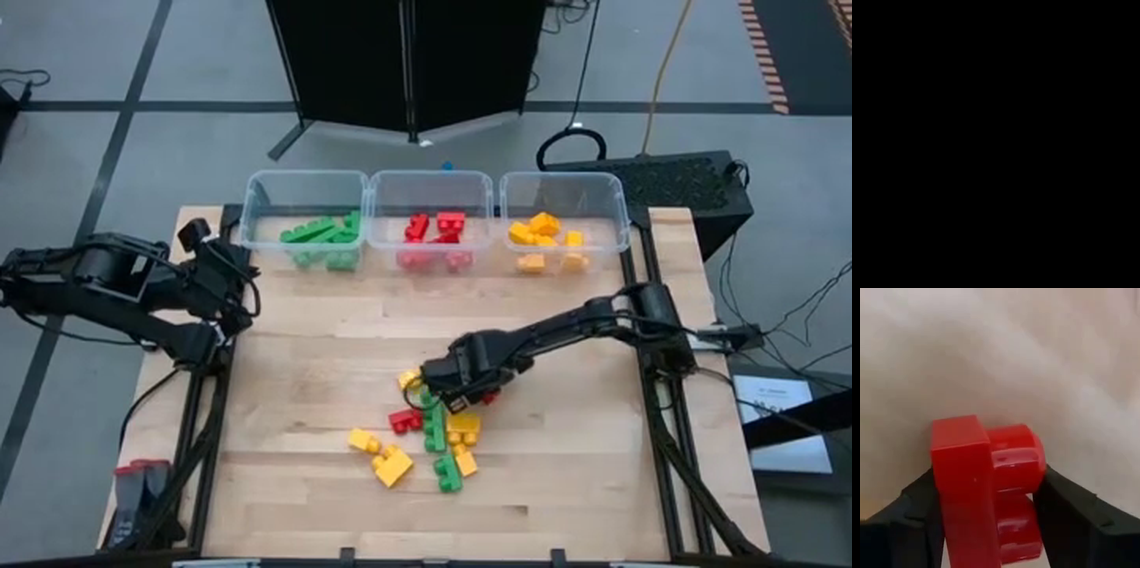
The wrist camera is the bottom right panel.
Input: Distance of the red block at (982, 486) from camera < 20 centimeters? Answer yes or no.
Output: yes
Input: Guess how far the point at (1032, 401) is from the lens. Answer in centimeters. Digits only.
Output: 11.1
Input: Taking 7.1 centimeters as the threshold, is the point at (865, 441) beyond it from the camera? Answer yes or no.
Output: yes
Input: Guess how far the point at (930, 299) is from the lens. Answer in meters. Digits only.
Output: 0.092
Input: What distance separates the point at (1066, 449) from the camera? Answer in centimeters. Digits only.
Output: 12.1
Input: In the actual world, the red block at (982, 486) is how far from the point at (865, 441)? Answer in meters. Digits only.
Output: 0.056
